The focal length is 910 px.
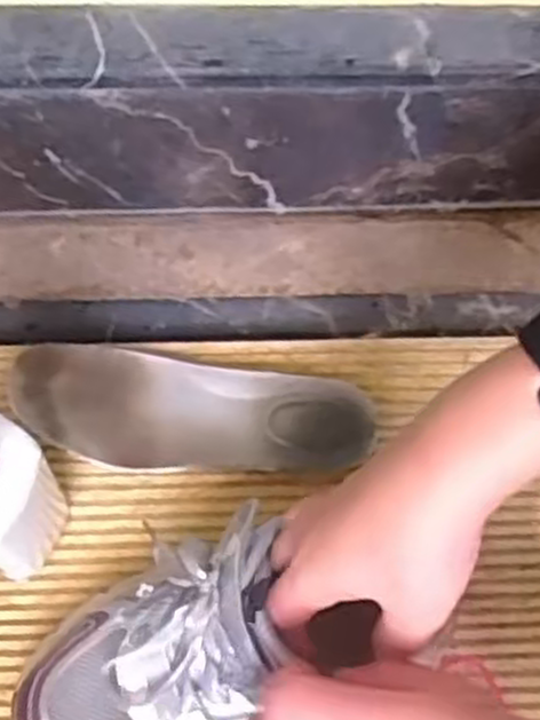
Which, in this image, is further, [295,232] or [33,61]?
[295,232]

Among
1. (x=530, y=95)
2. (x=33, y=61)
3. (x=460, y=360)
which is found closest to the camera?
(x=33, y=61)

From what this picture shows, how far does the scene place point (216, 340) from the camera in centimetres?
58.7

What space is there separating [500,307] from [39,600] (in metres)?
0.353

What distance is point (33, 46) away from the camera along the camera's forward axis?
474 millimetres

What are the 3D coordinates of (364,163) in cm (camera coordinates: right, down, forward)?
(5.7, -12.1, 57.9)

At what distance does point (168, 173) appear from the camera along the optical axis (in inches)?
22.40

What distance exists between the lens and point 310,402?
560 millimetres

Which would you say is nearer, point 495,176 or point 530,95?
point 530,95

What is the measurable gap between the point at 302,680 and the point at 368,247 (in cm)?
33.6

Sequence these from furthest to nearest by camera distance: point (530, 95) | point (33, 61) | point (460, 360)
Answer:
point (460, 360)
point (530, 95)
point (33, 61)

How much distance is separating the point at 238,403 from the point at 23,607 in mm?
175

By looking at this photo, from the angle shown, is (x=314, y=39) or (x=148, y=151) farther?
(x=148, y=151)

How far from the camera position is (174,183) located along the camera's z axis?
22.82 inches

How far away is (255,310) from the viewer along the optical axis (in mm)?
603

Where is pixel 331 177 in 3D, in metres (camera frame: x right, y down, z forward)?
(0.038, -0.115, 0.592)

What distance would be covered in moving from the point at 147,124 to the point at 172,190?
0.072 m

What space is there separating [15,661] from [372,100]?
371 millimetres

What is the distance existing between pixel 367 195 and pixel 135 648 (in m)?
0.332

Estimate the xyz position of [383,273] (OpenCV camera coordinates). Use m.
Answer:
(0.075, -0.058, 0.626)

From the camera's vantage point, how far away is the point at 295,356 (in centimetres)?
58.1

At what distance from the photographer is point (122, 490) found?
537 mm

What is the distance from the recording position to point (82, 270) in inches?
23.62
